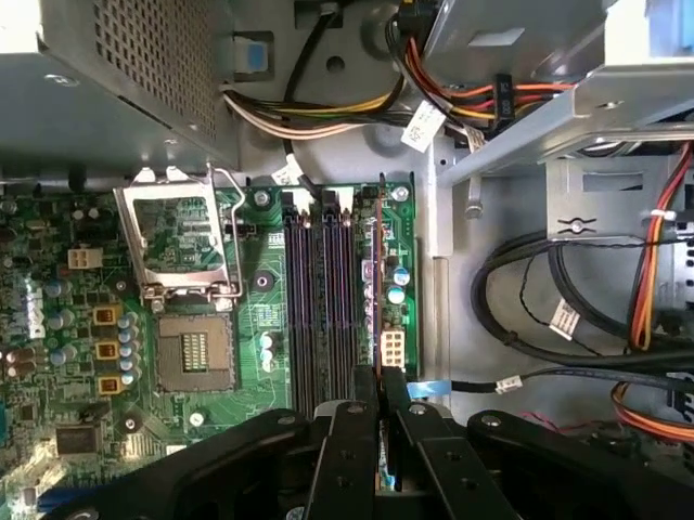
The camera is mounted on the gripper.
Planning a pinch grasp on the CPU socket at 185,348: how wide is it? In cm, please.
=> 4.0 centimeters
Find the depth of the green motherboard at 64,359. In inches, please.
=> 8.6 inches
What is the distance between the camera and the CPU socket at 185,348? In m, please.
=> 0.227 meters
